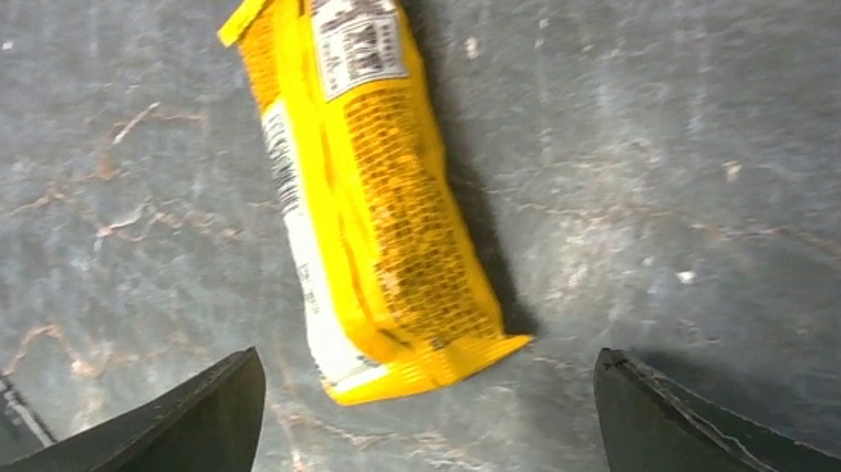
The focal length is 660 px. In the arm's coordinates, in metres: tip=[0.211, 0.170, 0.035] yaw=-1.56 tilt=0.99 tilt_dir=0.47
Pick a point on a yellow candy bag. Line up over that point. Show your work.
Yellow candy bag: pixel (402, 309)
Spot straight below the gripper: (470, 354)
Gap right in the image ≈ -0.012 m
Gap up in the image ≈ 0.012 m
Image right, in the arm's axes = (cos(yaw), sin(yaw)) = (cos(-1.56), sin(-1.56)) = (0.011, -1.000)
Image up, in the arm's axes = (-sin(yaw), cos(yaw)) = (1.000, 0.011)
Move = gap right · image right + gap up · image up = -0.012 · (0.011, -1.000) + 0.012 · (1.000, 0.011) = (0.012, 0.012) m
Target = tip + move = (0.211, 0.170) + (0.012, 0.012) = (0.223, 0.182) m
Length of the move = √(0.012² + 0.012²) = 0.017 m
Lined up before the move (within 0.02 m)? 0.017 < 0.02, so yes
